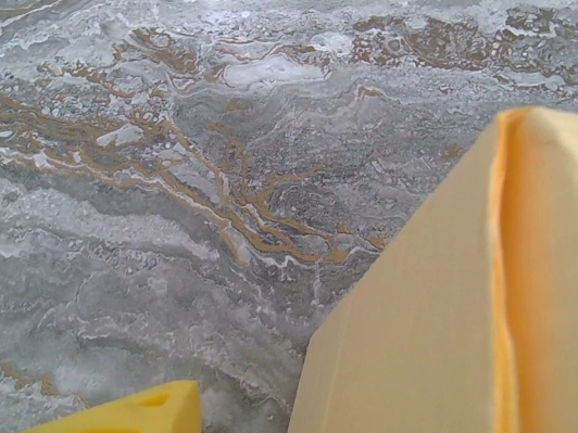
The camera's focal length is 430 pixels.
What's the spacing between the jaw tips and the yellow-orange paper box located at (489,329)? 5.3 cm.
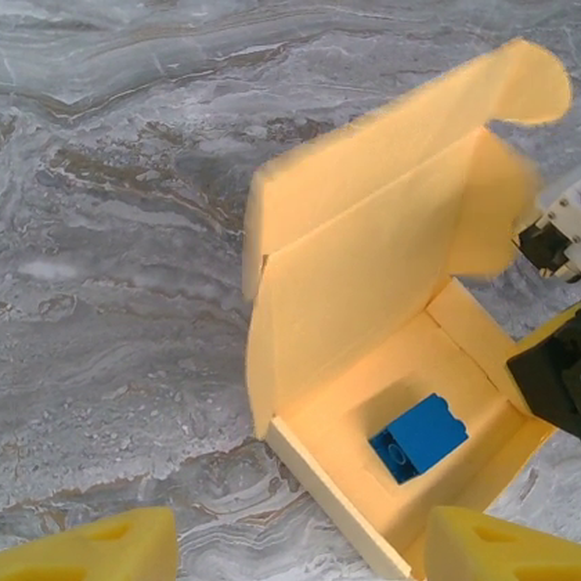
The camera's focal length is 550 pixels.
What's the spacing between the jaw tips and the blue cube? 22.6 cm.
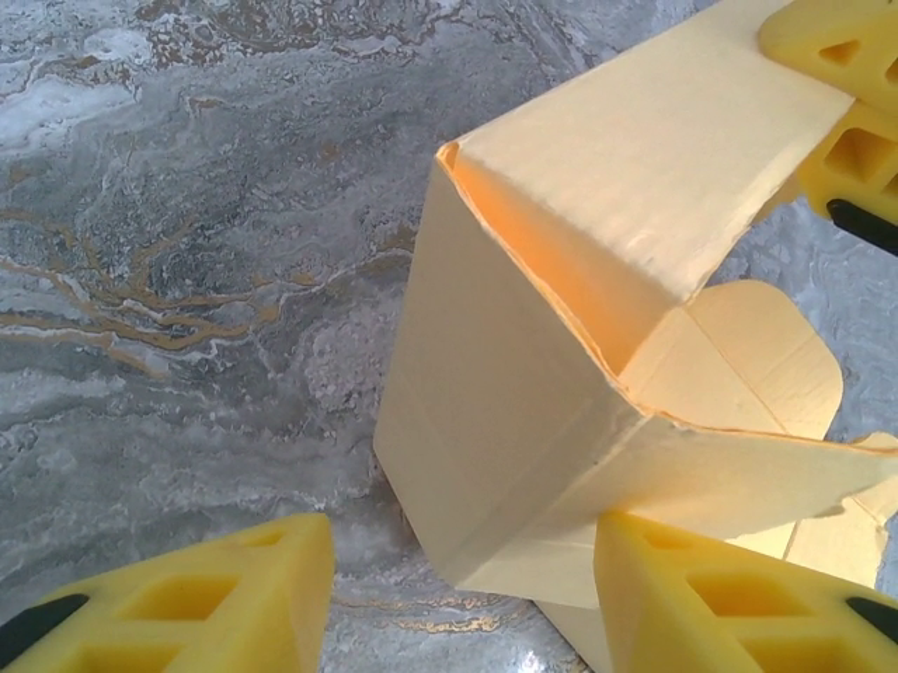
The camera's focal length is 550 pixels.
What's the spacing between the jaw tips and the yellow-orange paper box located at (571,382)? 3.9 cm.
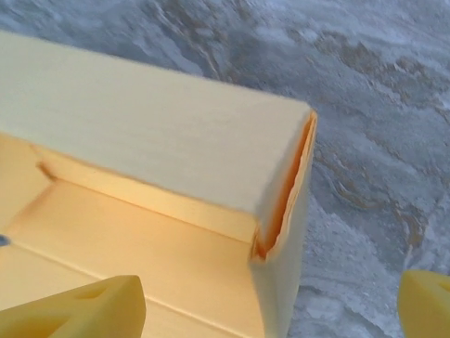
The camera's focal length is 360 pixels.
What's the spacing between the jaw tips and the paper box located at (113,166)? 5.3 cm.
